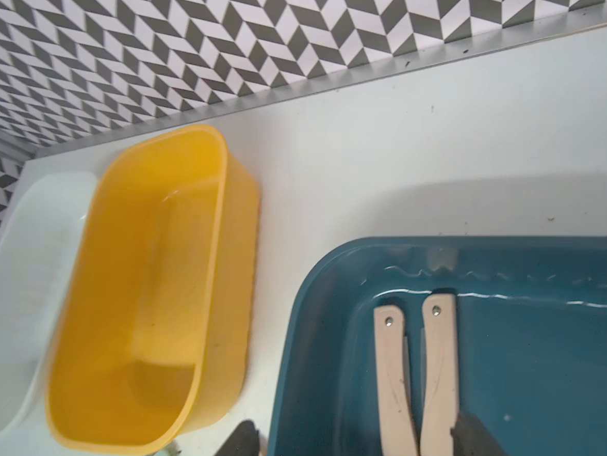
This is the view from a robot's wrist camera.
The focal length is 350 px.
Estimate the camera's range to the spot at (604,128).
(A) 5 cm (B) 2 cm (C) 22 cm (D) 10 cm
Answer: (C)
Is the spot at (418,194) located more distant from the camera compared to the spot at (602,394)?
(A) No (B) Yes
Answer: (B)
How far does the spot at (146,126) lie from the point of view of this shot?
(A) 11 cm (B) 23 cm (C) 50 cm
Answer: (C)
The spot at (480,365) or the spot at (405,143), farther from camera?
(A) the spot at (480,365) (B) the spot at (405,143)
Answer: (B)
I need the actual distance from the spot at (418,194) to the spot at (602,394), not the on-screen one.
(A) 16 cm (B) 29 cm (C) 55 cm (D) 102 cm
Answer: (A)
How far is the spot at (443,182) from where the picture was taken?
(A) 26 cm (B) 45 cm
Answer: (A)
Roughly how far is the spot at (146,126) from the spot at (443,182) in the actual scene?
(A) 82 cm (B) 309 cm (C) 42 cm (D) 159 cm
Answer: (C)
